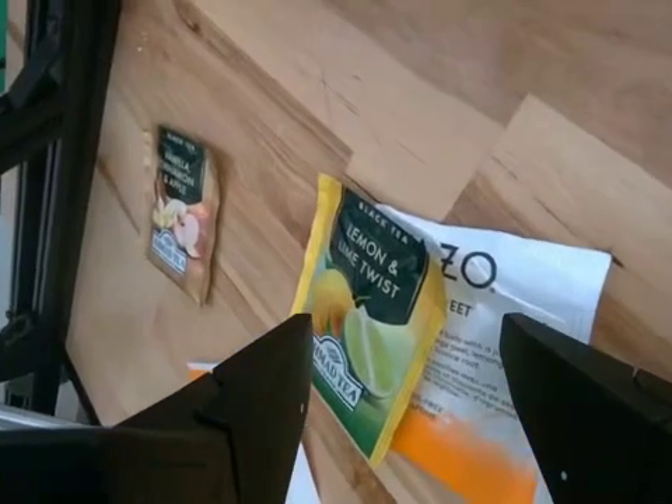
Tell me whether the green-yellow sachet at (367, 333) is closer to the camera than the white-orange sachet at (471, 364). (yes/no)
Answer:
no
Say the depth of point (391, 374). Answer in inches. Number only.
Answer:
5.5
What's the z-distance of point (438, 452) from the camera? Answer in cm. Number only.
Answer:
13.6
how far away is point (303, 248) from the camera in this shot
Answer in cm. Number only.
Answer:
17.3
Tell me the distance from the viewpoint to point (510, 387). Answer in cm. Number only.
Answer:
9.8
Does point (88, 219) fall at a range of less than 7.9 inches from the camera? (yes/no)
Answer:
no
